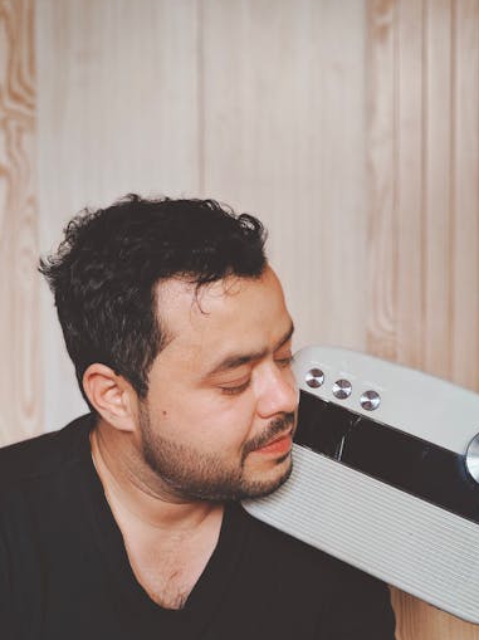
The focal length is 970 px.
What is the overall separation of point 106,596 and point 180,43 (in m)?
0.92

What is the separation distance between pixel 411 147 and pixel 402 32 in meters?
0.18

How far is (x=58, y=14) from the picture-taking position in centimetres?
158

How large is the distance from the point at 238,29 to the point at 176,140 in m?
0.20

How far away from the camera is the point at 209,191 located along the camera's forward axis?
1.58 metres

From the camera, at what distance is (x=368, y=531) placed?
102 cm

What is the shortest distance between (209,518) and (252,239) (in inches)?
13.1

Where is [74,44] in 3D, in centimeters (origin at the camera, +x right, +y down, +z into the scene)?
(-26, -44, 158)

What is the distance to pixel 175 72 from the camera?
1.58 metres

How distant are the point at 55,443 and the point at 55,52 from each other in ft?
2.43

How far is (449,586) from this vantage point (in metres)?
0.98

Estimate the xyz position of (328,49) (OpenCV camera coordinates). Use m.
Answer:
(0.14, -0.43, 1.58)

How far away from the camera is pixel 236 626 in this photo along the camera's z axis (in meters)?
1.09

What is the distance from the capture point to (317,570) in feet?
3.79

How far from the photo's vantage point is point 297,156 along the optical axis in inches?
62.4

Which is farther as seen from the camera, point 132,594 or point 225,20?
point 225,20

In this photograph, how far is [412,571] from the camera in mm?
996

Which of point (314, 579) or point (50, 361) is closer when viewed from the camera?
point (314, 579)

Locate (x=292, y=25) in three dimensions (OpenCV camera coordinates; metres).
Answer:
(0.08, -0.47, 1.58)

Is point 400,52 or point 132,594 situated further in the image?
point 400,52

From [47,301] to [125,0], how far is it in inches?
19.5
